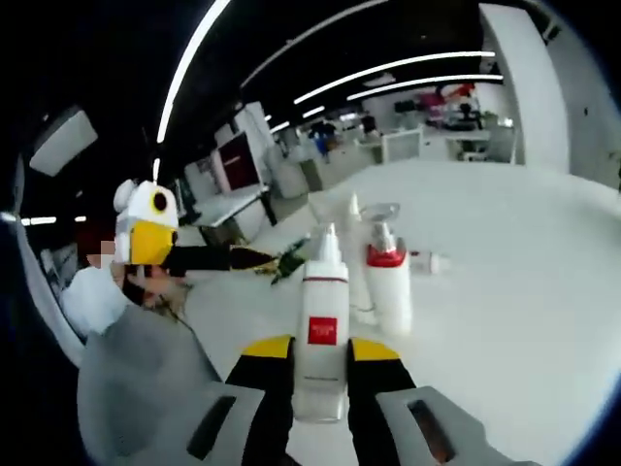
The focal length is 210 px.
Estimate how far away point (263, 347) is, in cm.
8.7
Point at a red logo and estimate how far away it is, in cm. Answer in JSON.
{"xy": [322, 327], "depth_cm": 10.1}
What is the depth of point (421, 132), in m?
1.572
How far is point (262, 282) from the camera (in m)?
0.445
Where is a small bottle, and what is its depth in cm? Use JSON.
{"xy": [320, 356], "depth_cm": 9.2}
